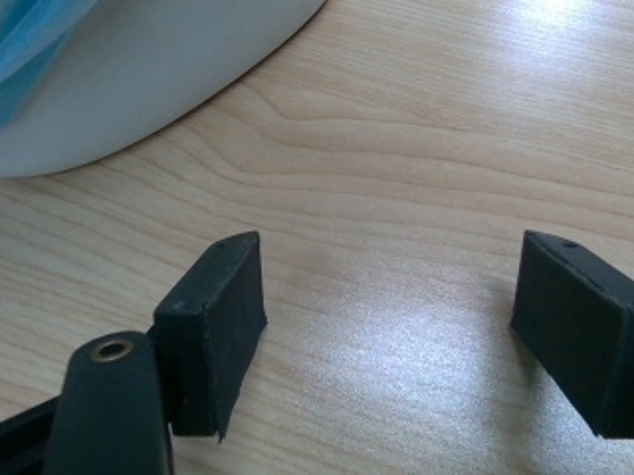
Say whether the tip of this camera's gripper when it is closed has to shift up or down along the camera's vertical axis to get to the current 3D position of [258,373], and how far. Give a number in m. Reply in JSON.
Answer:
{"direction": "down", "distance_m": 0.026}

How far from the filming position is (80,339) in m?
0.112

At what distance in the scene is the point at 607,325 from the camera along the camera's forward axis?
0.063m

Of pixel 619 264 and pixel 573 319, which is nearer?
pixel 573 319

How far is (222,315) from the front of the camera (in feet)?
0.237

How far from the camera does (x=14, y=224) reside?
0.434 ft

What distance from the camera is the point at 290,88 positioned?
0.498 feet

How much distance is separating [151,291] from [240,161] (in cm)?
4.7

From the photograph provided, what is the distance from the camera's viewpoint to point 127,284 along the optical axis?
0.392 ft

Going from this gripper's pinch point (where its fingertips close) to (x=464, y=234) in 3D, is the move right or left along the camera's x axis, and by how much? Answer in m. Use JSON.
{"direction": "right", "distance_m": 0.023}

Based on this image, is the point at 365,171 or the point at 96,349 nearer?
the point at 96,349

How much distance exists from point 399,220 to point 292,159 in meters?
0.039

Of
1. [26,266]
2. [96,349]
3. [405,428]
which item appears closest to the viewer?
[96,349]

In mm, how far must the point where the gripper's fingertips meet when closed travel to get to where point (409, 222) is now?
17

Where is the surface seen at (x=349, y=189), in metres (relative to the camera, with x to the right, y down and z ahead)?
(0.010, -0.015, 0.129)

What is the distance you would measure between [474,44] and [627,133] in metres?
0.062

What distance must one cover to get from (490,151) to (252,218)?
7.6cm

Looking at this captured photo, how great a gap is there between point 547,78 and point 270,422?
0.465ft

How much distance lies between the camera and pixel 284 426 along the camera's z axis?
0.098m

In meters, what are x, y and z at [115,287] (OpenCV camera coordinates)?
(-0.053, 0.013, 0.119)

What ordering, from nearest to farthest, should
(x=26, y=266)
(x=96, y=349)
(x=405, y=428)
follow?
1. (x=96, y=349)
2. (x=405, y=428)
3. (x=26, y=266)

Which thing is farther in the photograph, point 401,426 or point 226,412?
point 401,426

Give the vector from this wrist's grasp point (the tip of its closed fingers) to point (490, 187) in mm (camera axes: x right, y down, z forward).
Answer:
(34, -22, 14)

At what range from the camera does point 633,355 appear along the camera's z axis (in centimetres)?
6.1

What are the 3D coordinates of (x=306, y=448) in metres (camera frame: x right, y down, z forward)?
(-0.002, 0.047, 0.096)

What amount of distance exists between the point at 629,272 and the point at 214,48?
13.6cm

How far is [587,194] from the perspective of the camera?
12.1 centimetres
